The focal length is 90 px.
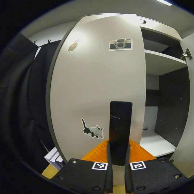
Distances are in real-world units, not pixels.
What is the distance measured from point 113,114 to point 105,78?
0.10 meters

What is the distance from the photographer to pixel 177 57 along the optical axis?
221mm

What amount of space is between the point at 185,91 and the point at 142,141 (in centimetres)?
37.5

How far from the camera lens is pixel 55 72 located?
24.2 cm

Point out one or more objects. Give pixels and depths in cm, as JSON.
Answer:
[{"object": "shelf", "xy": [161, 63], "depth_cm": 25.7}]

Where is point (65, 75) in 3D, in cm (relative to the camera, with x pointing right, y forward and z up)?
(-9.1, 22.8, 6.6)

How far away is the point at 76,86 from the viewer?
217mm

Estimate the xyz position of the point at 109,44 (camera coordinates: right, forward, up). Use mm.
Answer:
(23, 194, 162)

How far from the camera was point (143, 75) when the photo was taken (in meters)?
0.16

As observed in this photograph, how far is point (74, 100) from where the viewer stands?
218mm

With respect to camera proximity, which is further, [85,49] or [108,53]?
[85,49]

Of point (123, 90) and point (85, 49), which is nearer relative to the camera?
point (123, 90)

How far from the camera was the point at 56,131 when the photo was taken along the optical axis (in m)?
0.24

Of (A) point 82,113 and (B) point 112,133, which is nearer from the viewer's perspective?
(B) point 112,133

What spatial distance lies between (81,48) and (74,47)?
3.2cm

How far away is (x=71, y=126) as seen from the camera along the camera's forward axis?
0.727 feet

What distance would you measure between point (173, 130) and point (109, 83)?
0.41 meters

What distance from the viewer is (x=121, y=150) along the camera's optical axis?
0.12 meters
